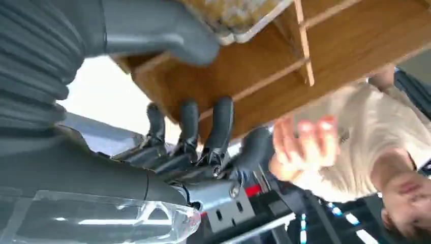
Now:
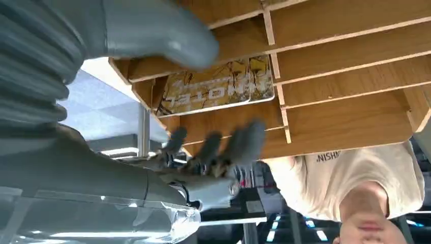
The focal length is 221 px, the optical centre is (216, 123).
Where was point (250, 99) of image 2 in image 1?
moved
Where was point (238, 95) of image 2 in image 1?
moved
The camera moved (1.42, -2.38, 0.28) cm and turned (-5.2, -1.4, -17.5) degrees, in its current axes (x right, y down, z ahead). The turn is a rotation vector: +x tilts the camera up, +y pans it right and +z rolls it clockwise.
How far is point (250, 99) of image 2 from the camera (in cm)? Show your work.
Same point in image 1: it moved, so can't triangulate
Depth ≈ 10.7 cm
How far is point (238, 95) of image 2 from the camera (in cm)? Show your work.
Same point in image 1: it moved, so can't triangulate
Depth ≈ 11.1 cm
